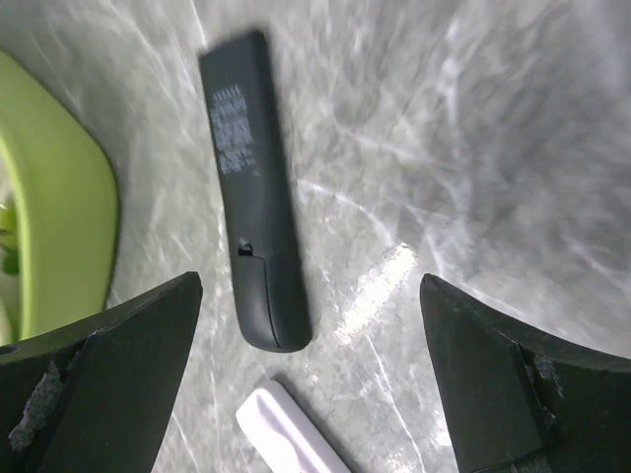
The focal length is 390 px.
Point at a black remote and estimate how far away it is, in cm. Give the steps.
Position in the image: (270, 295)
Edge pixels: (230, 39), (278, 351)
Size in pixels = sqrt((278 - 230)^2 + (351 - 39)^2) = 316 px
Actual size: about 17.8 cm
Distance from the camera = focal length * actual size / size in pixels = 390 * 17.8 / 316 = 22.0 cm
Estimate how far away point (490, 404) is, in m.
0.087
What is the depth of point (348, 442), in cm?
23.7
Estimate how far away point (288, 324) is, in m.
0.226
